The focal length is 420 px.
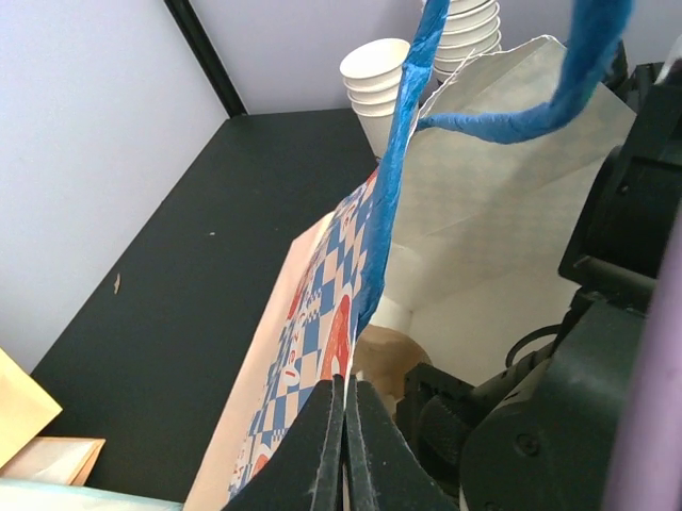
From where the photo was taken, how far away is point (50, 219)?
59.0 centimetres

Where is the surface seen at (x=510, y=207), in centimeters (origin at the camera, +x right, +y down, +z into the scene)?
(11.7, -3.6, 29.0)

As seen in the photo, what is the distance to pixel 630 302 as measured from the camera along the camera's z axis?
0.471ft

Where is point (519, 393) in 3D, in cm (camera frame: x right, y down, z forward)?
(5.3, 4.0, 12.4)

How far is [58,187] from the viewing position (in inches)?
23.40

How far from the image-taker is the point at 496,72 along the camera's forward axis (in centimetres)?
20.4

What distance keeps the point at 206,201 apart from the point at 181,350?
279 millimetres

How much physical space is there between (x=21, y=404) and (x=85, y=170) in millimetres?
349

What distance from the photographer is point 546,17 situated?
1.899ft

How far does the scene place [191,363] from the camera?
0.500m

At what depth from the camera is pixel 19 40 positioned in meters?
0.536

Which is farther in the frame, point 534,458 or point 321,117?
point 321,117

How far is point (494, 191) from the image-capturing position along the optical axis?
0.932ft

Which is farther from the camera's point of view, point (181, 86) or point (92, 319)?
point (181, 86)

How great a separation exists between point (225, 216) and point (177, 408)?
0.303 metres

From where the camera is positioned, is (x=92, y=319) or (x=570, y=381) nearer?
(x=570, y=381)

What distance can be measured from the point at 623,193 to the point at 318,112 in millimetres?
685
